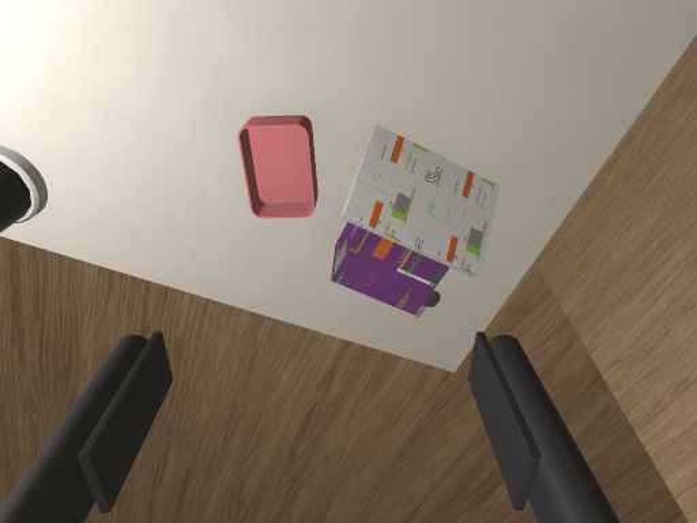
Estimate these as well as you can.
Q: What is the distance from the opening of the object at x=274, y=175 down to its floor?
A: around 3.5 centimeters
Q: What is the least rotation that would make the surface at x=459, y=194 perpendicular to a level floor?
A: around 38°
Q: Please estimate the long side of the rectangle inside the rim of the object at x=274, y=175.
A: around 9.7 centimeters
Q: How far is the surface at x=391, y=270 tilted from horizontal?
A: around 0°
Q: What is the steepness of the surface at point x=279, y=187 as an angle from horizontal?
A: around 0°
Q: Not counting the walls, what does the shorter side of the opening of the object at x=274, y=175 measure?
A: around 6.7 centimeters
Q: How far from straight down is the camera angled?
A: around 33°
